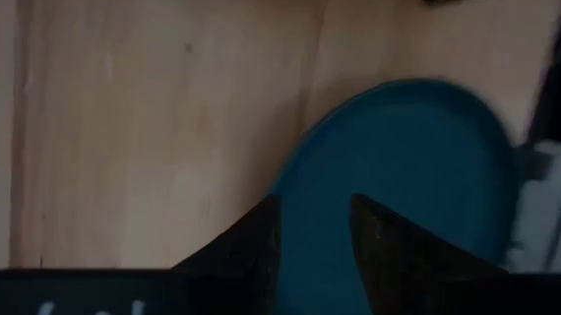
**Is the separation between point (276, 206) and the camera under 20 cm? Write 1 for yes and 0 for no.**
1

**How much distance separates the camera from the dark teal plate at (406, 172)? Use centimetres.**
Somewhere near 21 cm.

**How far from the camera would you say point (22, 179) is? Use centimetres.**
About 15 cm.

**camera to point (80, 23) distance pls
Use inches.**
The depth is 6 in.

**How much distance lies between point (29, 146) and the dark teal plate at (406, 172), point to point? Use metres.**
0.21 m or so.

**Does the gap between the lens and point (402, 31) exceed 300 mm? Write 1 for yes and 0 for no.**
0

